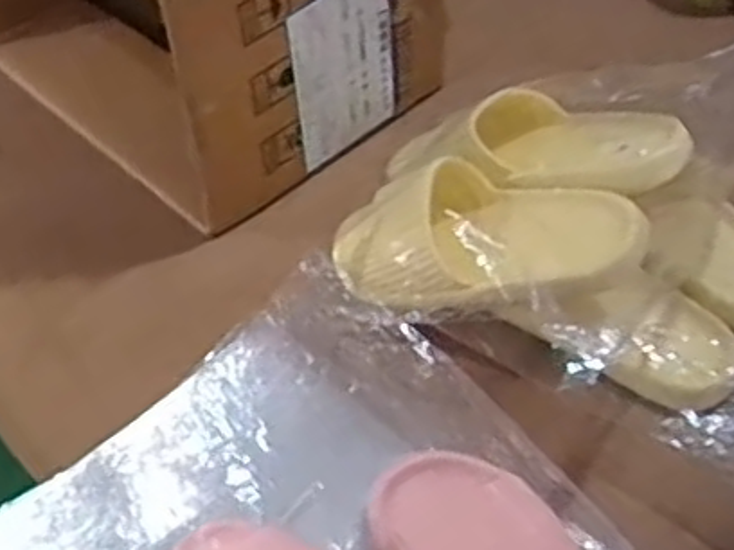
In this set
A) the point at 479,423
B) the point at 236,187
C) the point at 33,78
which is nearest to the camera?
the point at 479,423

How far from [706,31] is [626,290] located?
0.427 m

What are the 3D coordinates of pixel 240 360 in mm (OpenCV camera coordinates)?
(-88, 59, 699)

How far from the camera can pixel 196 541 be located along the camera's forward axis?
58.6cm

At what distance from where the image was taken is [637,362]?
26.44 inches

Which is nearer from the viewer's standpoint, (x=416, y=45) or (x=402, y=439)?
(x=402, y=439)

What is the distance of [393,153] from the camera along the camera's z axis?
0.862 metres

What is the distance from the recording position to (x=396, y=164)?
2.770 ft

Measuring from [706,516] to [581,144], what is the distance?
0.928 ft

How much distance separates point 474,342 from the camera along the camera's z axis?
69.2 centimetres

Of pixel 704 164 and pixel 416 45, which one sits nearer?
pixel 704 164

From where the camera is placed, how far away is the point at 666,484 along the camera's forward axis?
645mm

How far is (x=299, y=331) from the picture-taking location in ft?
2.289

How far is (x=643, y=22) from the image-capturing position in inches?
40.57

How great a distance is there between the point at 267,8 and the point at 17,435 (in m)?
0.349

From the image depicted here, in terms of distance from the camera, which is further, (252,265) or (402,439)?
(252,265)

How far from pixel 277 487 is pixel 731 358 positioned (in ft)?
1.017

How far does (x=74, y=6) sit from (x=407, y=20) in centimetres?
39.3

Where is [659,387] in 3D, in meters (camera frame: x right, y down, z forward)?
(0.197, 0.076, 0.679)

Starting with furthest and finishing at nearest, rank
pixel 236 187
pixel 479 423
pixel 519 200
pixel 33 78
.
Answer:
pixel 33 78 > pixel 236 187 > pixel 519 200 > pixel 479 423

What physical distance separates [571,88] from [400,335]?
0.251 meters

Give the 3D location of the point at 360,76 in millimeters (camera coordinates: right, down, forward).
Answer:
(-5, -163, 823)

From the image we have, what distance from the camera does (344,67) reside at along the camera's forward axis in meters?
0.807
